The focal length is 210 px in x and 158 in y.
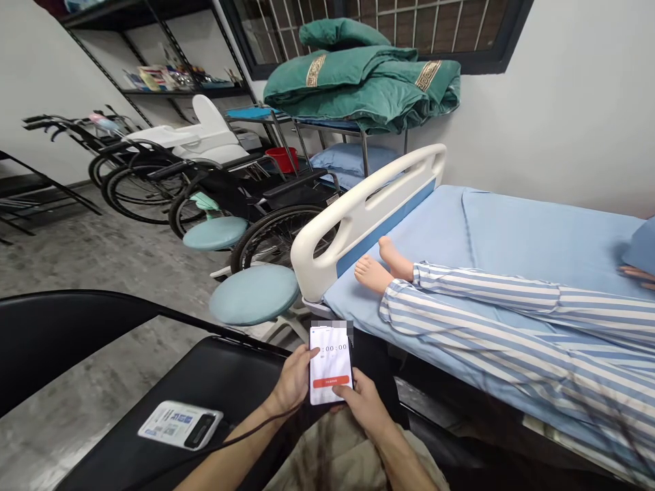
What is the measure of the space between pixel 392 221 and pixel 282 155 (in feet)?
4.88

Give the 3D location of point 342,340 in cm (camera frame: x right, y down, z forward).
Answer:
(3.2, 24.2, 41.4)

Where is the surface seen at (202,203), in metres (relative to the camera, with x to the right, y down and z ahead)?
(-0.716, -0.329, 1.441)

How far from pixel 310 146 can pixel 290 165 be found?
0.30 meters

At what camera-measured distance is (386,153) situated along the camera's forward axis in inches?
54.30

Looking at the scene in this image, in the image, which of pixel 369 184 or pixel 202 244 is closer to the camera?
pixel 369 184

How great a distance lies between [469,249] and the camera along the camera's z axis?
610mm

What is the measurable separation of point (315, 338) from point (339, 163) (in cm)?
135.8

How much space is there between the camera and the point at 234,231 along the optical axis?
1.09m

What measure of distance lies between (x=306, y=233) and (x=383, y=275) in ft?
0.69

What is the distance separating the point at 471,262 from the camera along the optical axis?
57.2 centimetres

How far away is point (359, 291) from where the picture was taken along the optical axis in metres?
0.55

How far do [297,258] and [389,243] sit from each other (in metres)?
0.21

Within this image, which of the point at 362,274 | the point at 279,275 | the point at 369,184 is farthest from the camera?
the point at 279,275

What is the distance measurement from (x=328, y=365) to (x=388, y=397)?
237 millimetres

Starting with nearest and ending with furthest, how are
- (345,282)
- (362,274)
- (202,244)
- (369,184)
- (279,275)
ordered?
(362,274), (369,184), (345,282), (279,275), (202,244)

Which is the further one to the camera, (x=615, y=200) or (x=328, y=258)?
(x=615, y=200)

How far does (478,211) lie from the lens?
73.9 centimetres

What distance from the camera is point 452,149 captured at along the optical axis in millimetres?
1208

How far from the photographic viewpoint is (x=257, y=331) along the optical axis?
112.8 centimetres

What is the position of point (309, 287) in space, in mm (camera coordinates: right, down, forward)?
(-39, 132, 530)

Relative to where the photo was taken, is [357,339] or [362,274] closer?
[362,274]

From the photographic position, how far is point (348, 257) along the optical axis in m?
0.59
